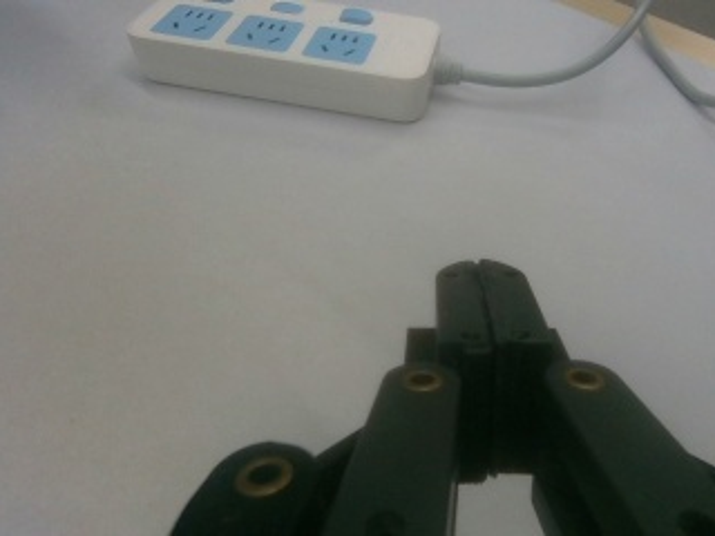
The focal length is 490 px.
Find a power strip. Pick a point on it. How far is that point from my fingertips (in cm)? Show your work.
Where the fingertips would meet: at (471, 296), depth: about 11.2 cm
Power strip: at (316, 54), depth: about 26.0 cm
Ahead = object depth - fingertip depth = 26.0 - 11.2 = 14.8 cm
Right of the fingertips: about -7.1 cm
Down from the fingertips: about -12.1 cm
Straight-line distance = sqrt(ahead^2 + right^2 + down^2) = sqrt(14.8^2 + (-7.1)^2 + (-12.1)^2) = 20.4 cm
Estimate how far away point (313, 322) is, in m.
0.196
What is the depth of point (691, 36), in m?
0.381
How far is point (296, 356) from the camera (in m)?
0.187
